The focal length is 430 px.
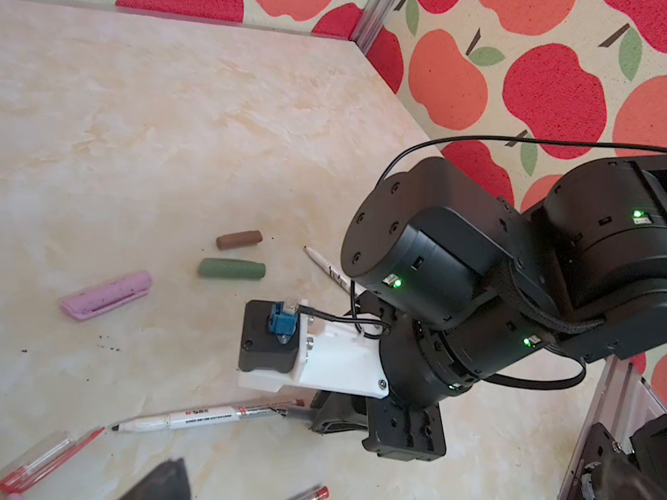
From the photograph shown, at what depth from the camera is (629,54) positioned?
57.1 cm

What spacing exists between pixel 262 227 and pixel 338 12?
534 millimetres

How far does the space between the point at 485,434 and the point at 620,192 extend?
333 mm

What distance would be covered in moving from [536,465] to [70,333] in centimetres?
45.9

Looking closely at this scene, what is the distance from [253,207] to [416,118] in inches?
20.02

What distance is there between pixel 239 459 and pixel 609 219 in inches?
11.27

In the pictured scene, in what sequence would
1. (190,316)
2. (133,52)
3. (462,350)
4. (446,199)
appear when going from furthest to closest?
(133,52)
(190,316)
(462,350)
(446,199)

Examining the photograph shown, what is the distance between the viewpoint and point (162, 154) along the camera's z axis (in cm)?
44.6

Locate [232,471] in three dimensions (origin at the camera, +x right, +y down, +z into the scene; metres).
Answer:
(-0.068, 0.146, 0.319)

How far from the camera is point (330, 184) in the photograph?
547 millimetres

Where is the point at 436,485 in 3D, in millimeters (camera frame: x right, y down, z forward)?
(96, 200, 384)

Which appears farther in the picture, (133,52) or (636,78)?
(636,78)

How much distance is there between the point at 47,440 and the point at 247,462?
0.399 feet

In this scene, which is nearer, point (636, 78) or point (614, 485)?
point (614, 485)

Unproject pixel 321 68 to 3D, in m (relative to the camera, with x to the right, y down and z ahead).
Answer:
(-0.015, -0.279, 0.700)

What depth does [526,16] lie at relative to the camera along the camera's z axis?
2.157ft

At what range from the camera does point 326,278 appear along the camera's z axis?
0.46 meters

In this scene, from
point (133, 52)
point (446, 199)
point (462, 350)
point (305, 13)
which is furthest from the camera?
point (305, 13)

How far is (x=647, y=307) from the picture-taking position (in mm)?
165

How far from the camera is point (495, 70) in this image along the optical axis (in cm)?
71.4

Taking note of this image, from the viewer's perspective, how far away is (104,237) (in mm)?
373

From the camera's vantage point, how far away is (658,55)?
54.8cm
